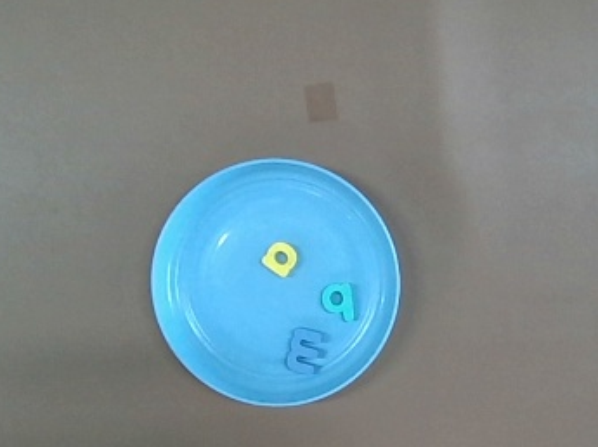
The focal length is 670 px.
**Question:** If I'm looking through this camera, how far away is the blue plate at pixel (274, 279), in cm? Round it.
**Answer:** 55 cm

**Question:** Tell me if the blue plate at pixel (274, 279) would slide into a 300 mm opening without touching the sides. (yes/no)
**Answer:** Yes

